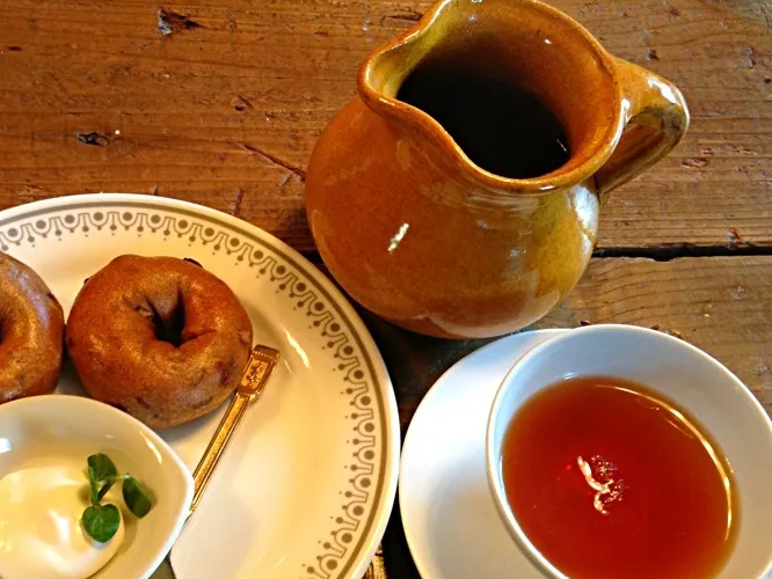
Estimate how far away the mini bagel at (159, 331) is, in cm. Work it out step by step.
Endpoints: (65, 341), (252, 341)
Real size ≈ 7.1 cm
Size in the image = 252 − 65 = 187 px
Focal length ≈ 1080 px
Depth = focal length × real size ÷ size in the image = 1080 × 7.1 ÷ 187 = 41.0 cm
